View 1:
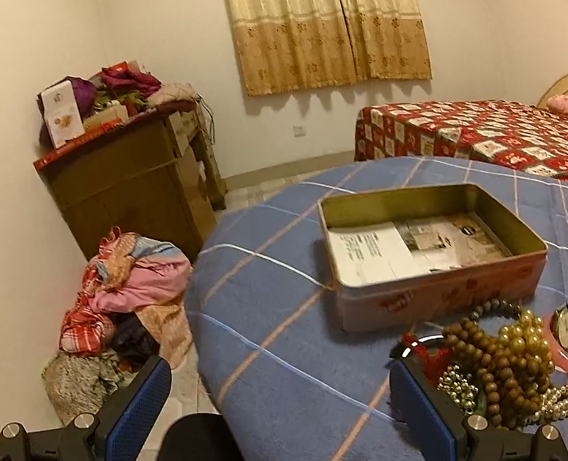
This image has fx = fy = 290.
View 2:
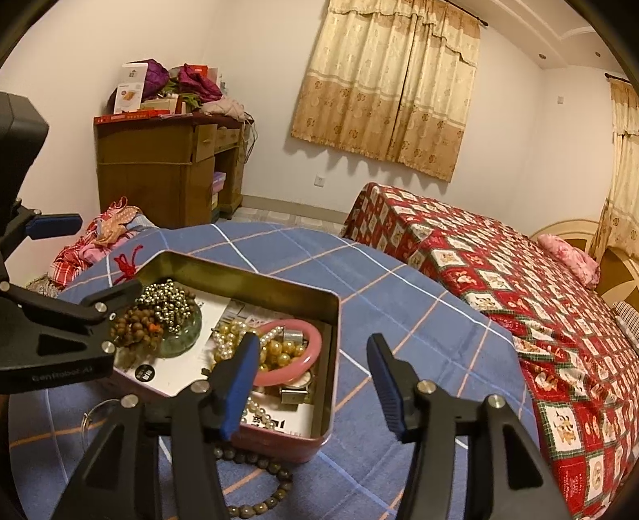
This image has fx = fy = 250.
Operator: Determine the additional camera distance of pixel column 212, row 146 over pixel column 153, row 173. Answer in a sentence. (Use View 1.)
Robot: The extra depth of pixel column 212, row 146 over pixel column 153, row 173 is 1.13 m.
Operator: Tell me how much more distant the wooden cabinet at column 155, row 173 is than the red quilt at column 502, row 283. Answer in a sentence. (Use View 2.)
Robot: The depth gap between the red quilt at column 502, row 283 and the farther wooden cabinet at column 155, row 173 is 0.42 m.
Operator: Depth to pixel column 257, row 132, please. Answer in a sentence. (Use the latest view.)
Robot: Measured from the camera, pixel column 257, row 132 is 1.90 m away.
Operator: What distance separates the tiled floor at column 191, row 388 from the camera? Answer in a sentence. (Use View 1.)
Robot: Looking through the camera, the tiled floor at column 191, row 388 is about 0.82 m away.
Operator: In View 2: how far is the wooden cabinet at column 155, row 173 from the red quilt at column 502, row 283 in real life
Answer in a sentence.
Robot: The distance from the red quilt at column 502, row 283 to the wooden cabinet at column 155, row 173 is 1.31 m.
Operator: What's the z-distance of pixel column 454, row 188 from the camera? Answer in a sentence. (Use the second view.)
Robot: Looking through the camera, pixel column 454, row 188 is about 2.15 m away.
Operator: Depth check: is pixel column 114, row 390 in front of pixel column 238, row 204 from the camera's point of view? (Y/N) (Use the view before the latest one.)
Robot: Y
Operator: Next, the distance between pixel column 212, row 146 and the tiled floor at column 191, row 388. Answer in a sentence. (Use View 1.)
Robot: The straight-line distance between pixel column 212, row 146 and the tiled floor at column 191, row 388 is 1.79 m.
